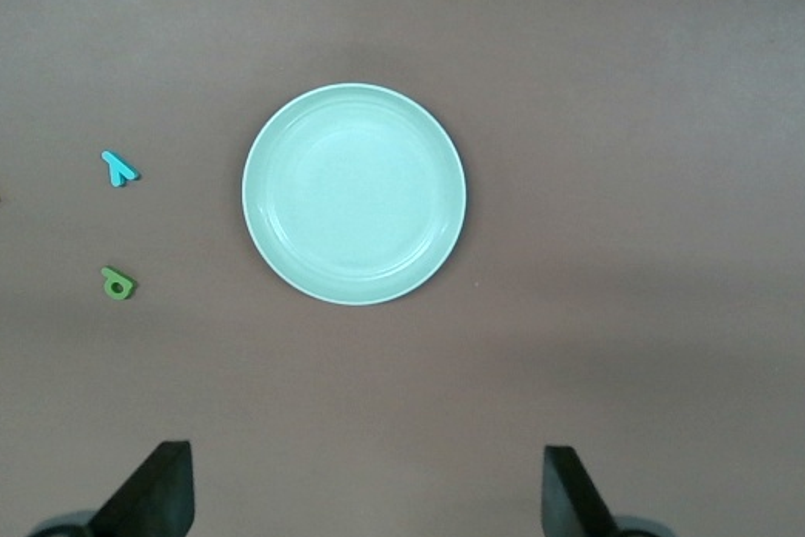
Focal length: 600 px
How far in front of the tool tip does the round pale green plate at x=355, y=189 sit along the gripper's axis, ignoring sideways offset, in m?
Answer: 0.396 metres in the pointing direction.
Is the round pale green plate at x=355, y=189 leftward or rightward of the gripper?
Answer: Easy: left.
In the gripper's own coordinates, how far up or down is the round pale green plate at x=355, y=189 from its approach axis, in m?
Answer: Go 0.063 metres up.
